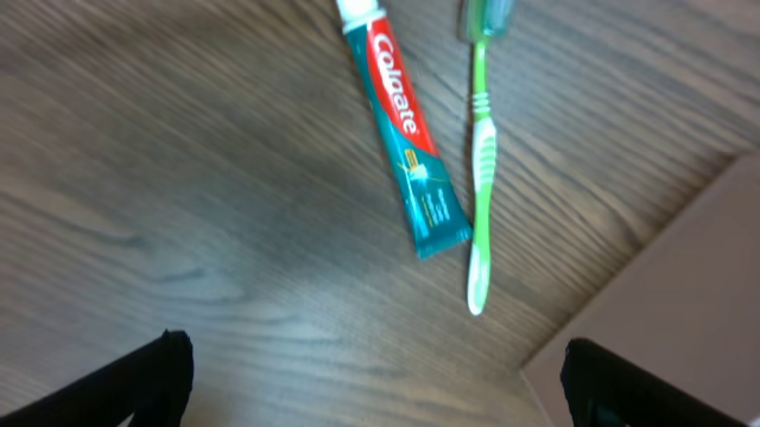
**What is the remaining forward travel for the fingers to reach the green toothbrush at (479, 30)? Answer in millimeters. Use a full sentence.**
Looking down the gripper's axis, the fingertips are behind the green toothbrush at (479, 30) by 130 mm.

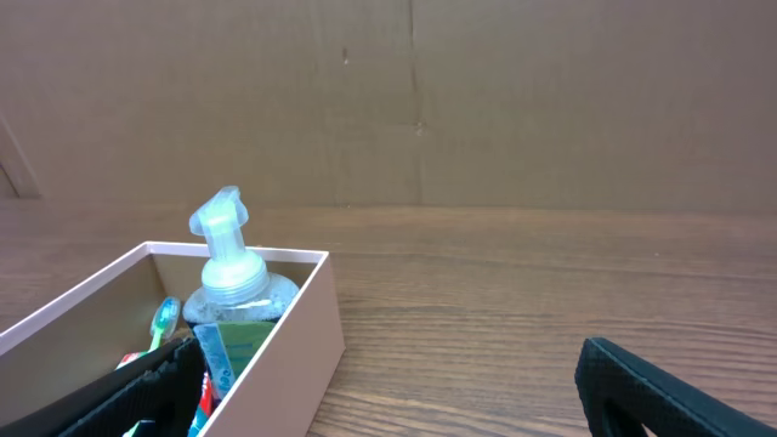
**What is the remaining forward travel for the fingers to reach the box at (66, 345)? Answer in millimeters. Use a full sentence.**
Looking down the gripper's axis, the fingertips are behind the box at (66, 345) by 164 mm.

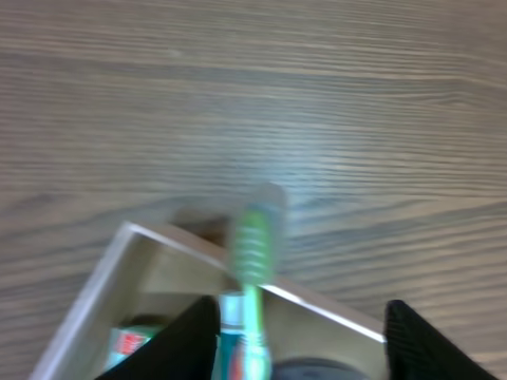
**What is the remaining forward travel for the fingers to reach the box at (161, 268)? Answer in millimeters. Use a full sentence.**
Looking down the gripper's axis, the fingertips are behind the box at (161, 268) by 110 mm.

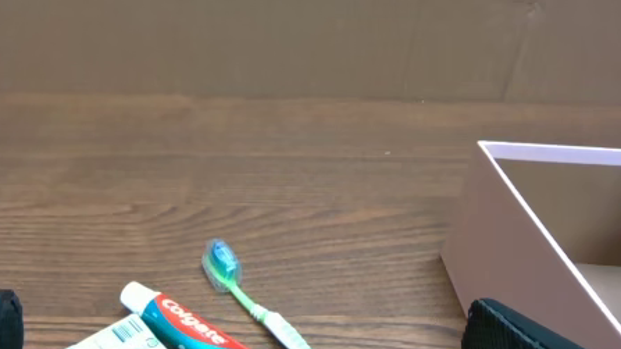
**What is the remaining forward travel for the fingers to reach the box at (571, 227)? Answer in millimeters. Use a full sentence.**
Looking down the gripper's axis, the fingertips are behind the box at (571, 227) by 207 mm.

